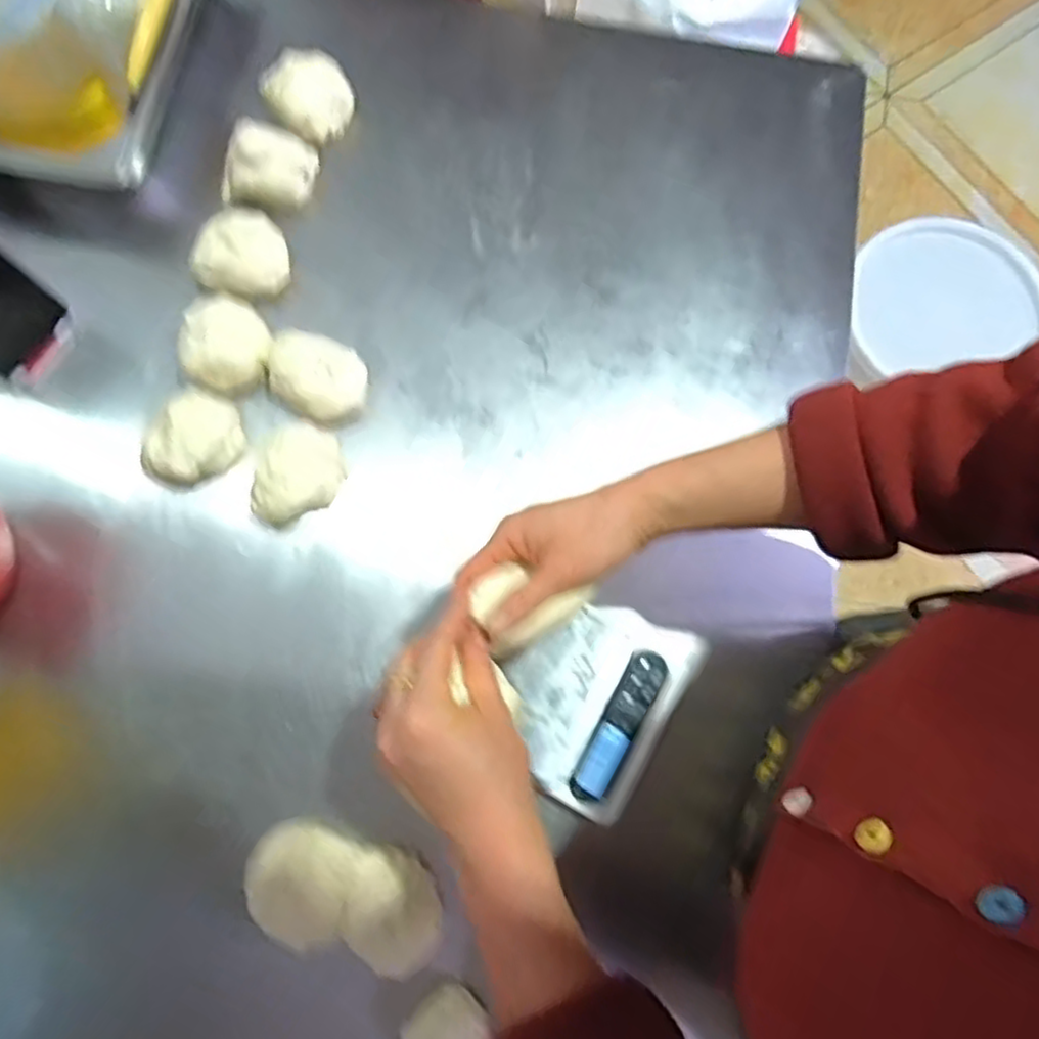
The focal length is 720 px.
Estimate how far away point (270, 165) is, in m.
0.597
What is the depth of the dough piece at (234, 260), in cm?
60.8
